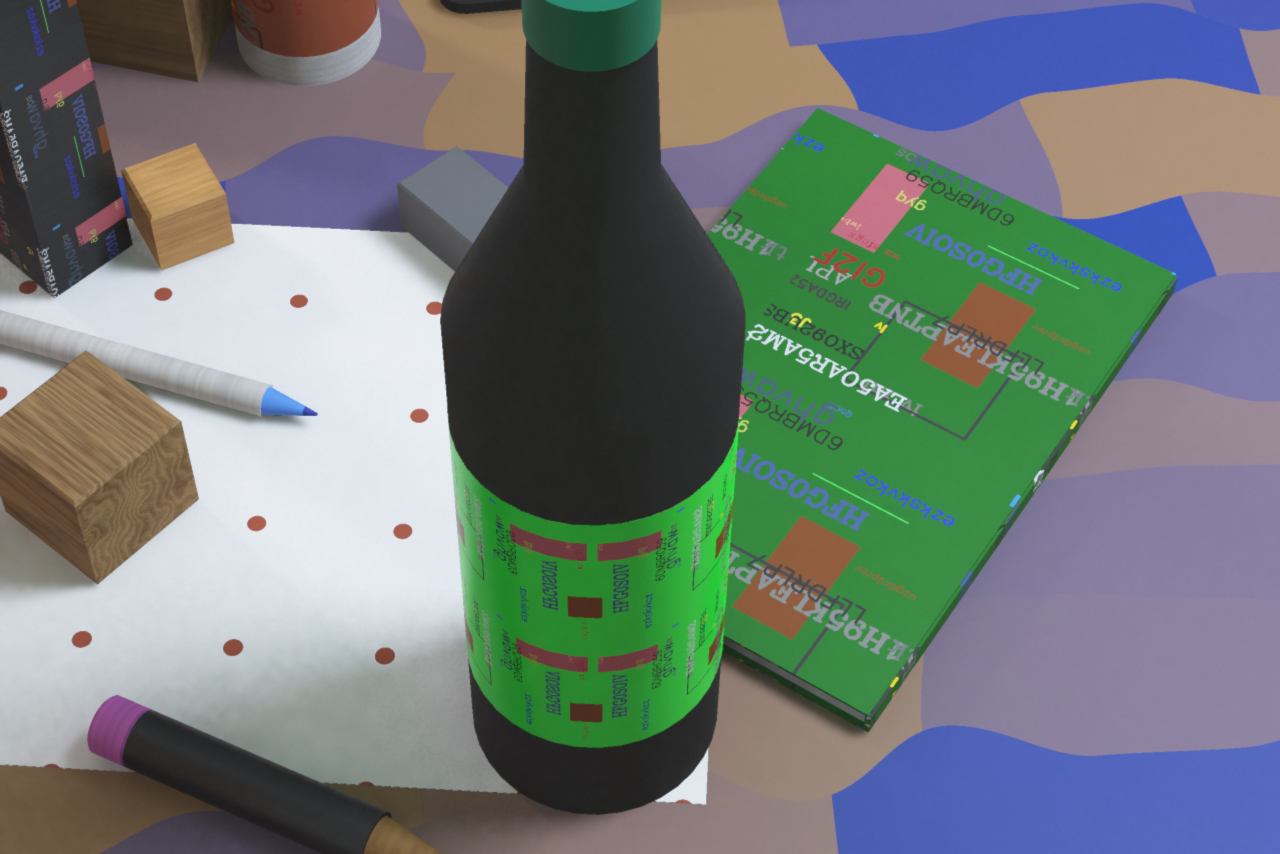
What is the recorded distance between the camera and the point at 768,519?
30.48 inches

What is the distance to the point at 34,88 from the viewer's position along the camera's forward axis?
30.38 inches

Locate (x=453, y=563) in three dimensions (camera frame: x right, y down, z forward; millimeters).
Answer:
(-60, 44, 774)

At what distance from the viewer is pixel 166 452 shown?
75.6 cm

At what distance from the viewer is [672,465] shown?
23.20 inches

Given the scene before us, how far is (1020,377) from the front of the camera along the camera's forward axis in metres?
0.812

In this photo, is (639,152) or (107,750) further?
(107,750)

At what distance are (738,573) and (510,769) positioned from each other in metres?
0.100

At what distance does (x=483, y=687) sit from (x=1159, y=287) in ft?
0.971

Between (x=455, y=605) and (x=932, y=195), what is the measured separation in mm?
238

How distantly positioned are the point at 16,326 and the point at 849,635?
0.998ft

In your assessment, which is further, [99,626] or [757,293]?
[757,293]

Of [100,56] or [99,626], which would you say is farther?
[100,56]

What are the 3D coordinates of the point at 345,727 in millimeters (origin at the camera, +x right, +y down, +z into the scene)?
(-91, 92, 736)

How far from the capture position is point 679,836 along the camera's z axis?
0.715 meters

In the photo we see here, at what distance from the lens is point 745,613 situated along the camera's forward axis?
75.2 cm

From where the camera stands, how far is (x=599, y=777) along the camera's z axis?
70.1 cm
